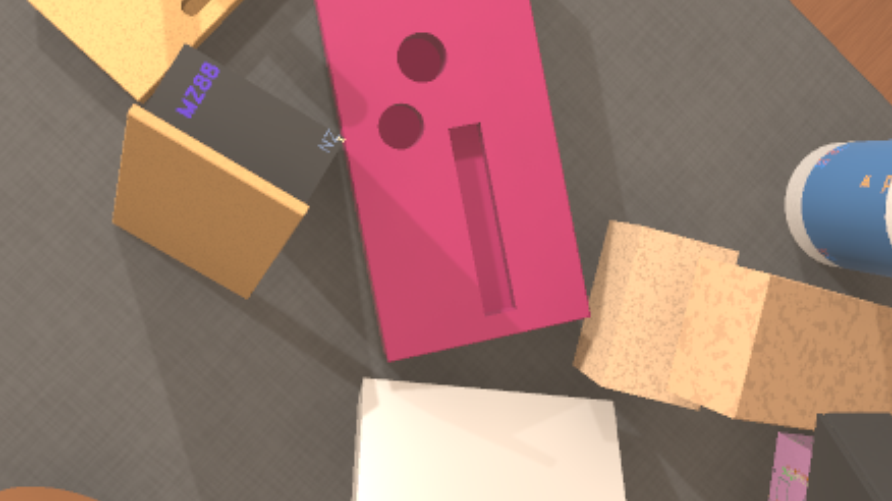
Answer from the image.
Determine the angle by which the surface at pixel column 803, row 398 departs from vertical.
65°.
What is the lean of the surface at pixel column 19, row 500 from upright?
0°.
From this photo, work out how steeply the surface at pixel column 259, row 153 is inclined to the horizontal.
0°.
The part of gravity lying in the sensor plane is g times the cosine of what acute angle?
81°.
